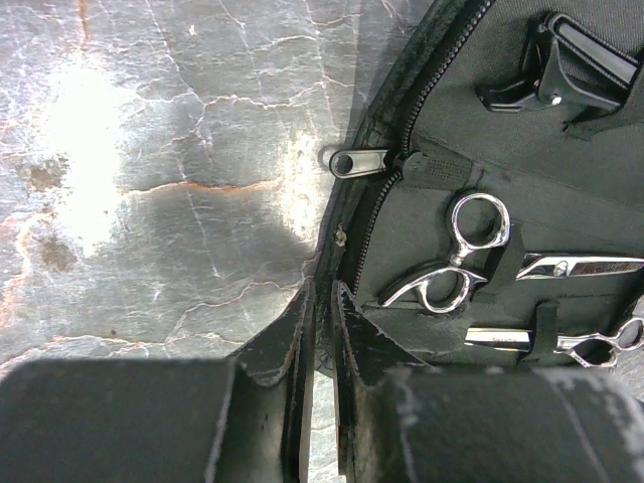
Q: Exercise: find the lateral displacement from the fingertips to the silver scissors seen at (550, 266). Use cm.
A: right: 10.9 centimetres
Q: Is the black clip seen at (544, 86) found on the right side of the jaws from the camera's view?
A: yes
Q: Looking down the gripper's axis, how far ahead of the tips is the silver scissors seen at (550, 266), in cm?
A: approx. 3.1 centimetres
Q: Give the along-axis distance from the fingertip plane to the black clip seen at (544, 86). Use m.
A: approx. 0.049 metres
